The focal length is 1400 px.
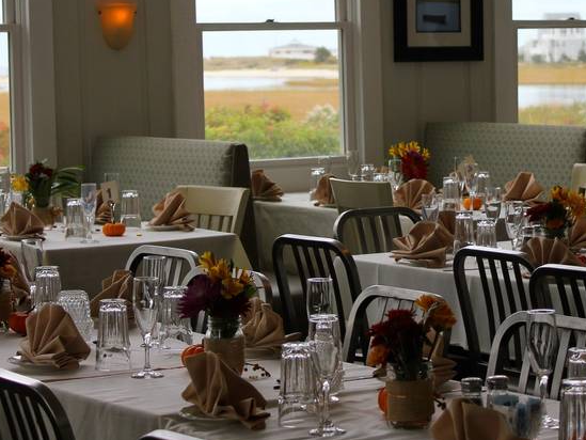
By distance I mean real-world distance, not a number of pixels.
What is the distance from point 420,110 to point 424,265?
4.66 m

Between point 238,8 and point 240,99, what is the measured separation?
600 millimetres

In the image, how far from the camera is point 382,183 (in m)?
6.58

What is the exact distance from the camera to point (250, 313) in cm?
366

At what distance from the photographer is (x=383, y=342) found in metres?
2.83

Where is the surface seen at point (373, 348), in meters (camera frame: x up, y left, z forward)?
(-0.27, -0.17, 2.91)

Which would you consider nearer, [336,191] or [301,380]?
[301,380]

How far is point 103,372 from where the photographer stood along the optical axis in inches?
133

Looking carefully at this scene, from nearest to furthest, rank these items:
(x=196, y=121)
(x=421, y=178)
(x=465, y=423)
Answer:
(x=465, y=423) < (x=421, y=178) < (x=196, y=121)

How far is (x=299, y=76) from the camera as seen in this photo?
940cm

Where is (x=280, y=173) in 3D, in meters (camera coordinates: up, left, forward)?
(0.31, 0.08, 9.19)

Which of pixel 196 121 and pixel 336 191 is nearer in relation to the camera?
pixel 336 191

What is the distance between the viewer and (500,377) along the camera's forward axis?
254cm

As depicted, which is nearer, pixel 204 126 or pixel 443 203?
pixel 443 203

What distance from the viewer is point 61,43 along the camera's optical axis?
8465mm

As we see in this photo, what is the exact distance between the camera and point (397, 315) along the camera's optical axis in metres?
2.78

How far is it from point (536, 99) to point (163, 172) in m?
3.42

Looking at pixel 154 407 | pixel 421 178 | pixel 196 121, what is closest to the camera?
pixel 154 407

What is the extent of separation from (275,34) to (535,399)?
22.9 ft

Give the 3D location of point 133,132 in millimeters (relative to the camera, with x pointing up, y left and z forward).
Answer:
(540, 987, 8671)

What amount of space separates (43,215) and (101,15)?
224cm

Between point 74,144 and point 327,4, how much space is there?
2.08 metres

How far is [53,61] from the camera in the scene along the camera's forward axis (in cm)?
844
